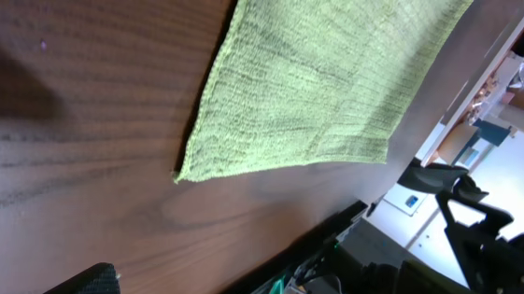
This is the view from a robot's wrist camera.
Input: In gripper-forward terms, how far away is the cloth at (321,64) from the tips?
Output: 15 centimeters
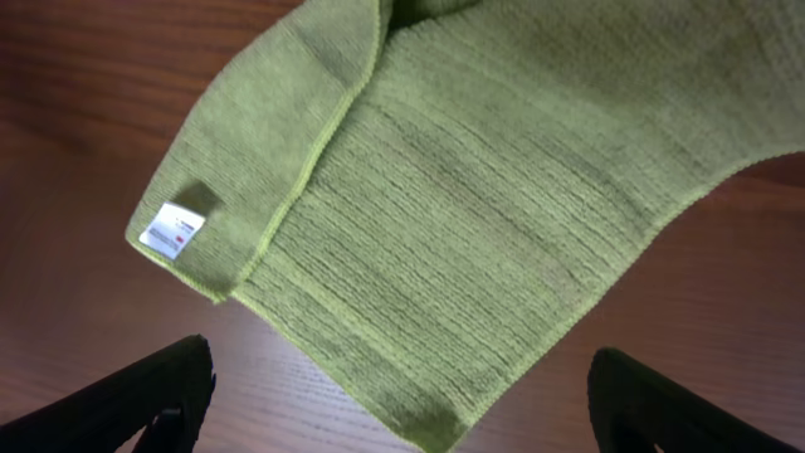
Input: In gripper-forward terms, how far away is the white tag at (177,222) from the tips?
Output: 13 centimeters
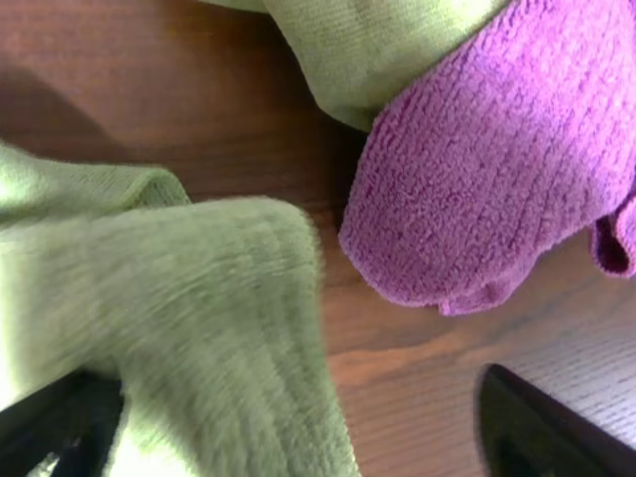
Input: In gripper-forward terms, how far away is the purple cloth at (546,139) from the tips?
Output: 9 centimeters
